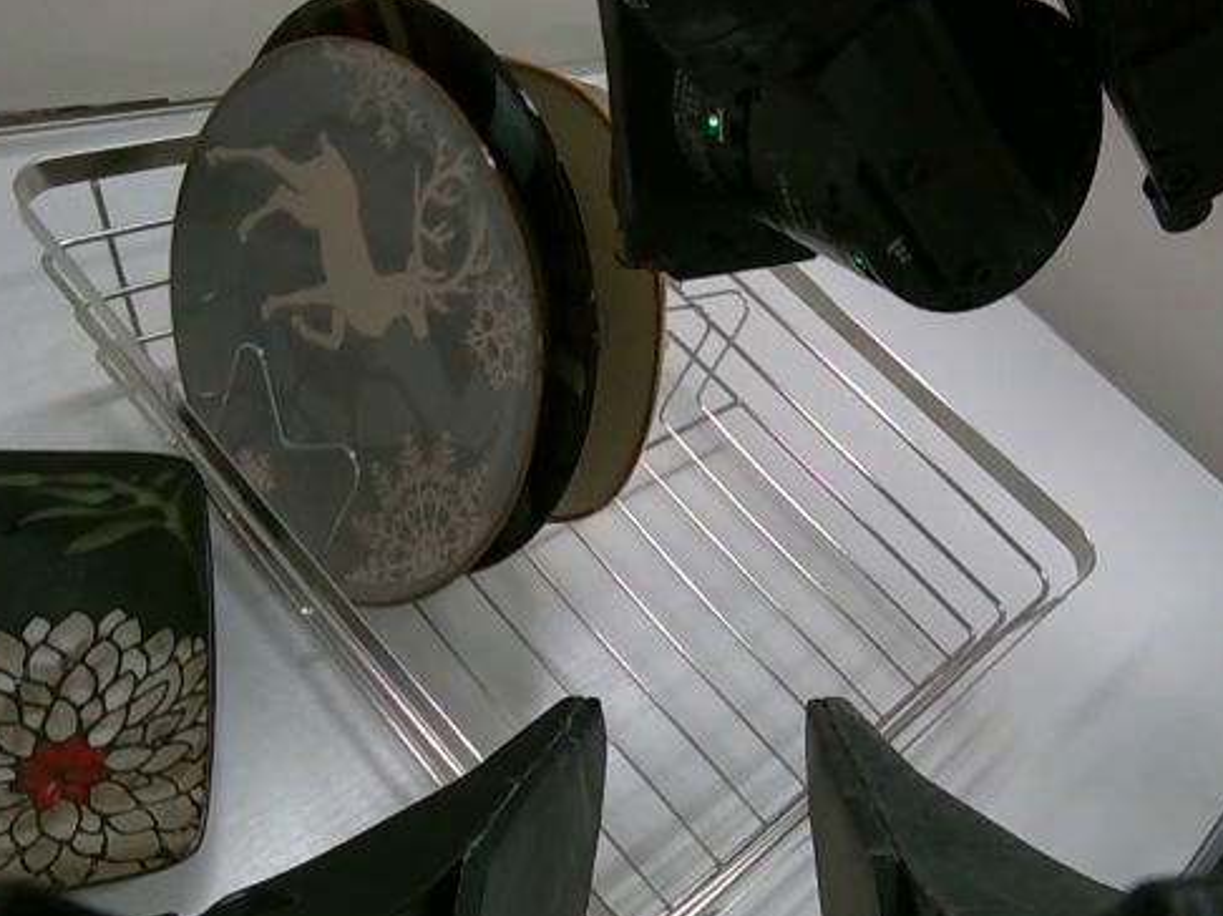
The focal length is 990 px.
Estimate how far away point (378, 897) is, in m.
0.075
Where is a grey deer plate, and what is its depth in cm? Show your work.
Position in the image: (356, 283)
Opposite edges: (320, 40), (395, 601)
Size in pixels = √((395 - 320)² + (601 - 40)²) = 566 px
Physical size ≈ 20.8 cm
Depth = focal length · physical size / size in pixels = 990 · 20.8 / 566 = 36.4 cm
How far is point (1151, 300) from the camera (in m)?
0.789
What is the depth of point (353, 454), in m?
0.393
